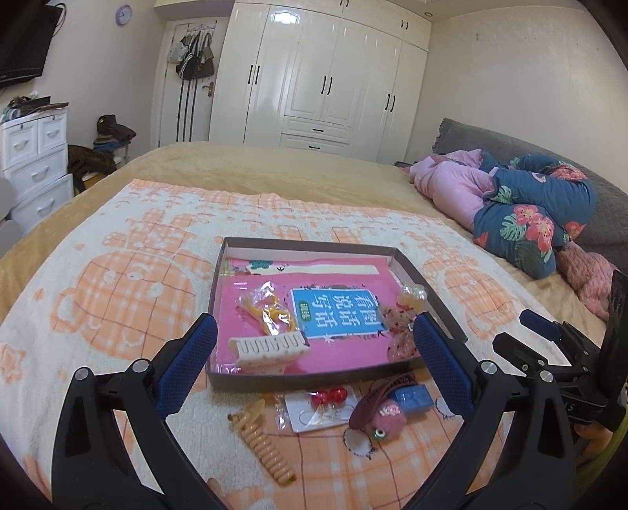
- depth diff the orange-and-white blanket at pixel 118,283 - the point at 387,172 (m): -1.25
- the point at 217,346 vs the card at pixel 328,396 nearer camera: card at pixel 328,396
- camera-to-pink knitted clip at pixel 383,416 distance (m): 0.16
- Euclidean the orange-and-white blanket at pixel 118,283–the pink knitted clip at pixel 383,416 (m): 0.35
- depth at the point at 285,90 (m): 2.15
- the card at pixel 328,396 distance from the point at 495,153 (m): 1.90
